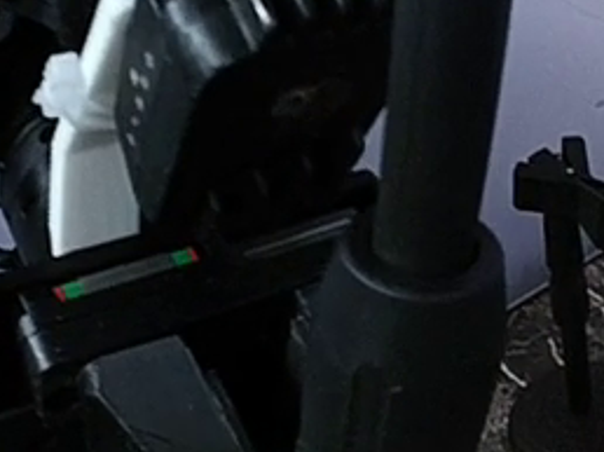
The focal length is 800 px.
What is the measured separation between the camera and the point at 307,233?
0.556 ft

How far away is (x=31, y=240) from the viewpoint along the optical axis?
0.183m

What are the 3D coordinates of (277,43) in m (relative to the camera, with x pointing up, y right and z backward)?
(0.021, -0.003, -0.091)

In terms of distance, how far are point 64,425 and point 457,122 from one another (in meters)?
0.107

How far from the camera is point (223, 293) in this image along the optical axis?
15.2 cm

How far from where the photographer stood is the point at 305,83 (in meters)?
0.102

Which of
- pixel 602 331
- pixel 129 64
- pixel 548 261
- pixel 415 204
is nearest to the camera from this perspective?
pixel 415 204

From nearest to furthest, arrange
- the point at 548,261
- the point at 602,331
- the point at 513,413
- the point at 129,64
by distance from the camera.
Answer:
the point at 129,64, the point at 548,261, the point at 513,413, the point at 602,331

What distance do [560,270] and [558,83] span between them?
10.48 inches

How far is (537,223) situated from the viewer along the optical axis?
2.333 ft

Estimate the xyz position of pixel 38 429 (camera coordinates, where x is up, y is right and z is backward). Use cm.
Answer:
(-4.2, -5.2, -15.3)

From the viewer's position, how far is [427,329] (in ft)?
0.275

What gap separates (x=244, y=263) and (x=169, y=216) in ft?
0.118

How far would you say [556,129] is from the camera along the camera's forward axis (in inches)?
27.43

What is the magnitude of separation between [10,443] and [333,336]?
0.313 feet

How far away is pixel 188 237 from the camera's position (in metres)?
0.159

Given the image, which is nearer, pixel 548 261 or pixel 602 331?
pixel 548 261

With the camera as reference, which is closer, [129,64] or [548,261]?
[129,64]

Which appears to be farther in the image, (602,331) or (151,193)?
(602,331)

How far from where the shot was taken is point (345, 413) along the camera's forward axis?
92mm

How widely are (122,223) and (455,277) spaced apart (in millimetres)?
87

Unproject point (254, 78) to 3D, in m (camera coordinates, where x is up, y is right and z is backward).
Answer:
(0.018, -0.006, -0.095)

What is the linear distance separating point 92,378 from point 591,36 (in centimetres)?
64.4
